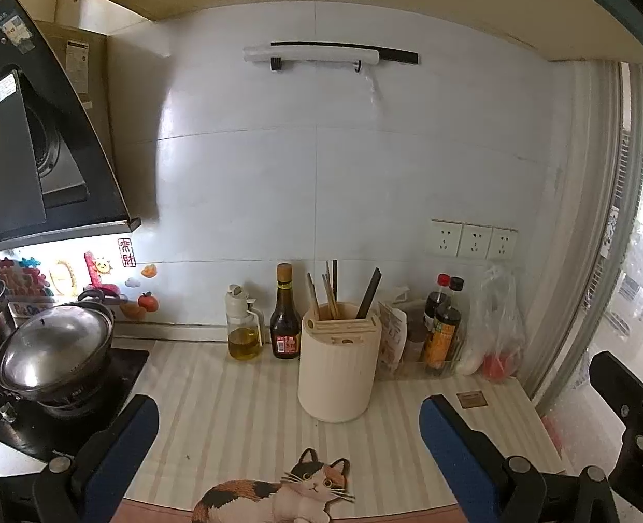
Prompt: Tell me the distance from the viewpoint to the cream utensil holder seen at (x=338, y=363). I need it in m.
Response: 0.515 m.

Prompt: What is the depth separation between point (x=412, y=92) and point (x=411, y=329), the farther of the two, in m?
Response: 0.113 m.

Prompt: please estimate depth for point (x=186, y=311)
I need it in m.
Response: 0.763 m.

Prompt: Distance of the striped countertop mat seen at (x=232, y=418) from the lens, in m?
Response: 0.568 m.

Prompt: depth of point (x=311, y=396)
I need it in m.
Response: 0.570 m.

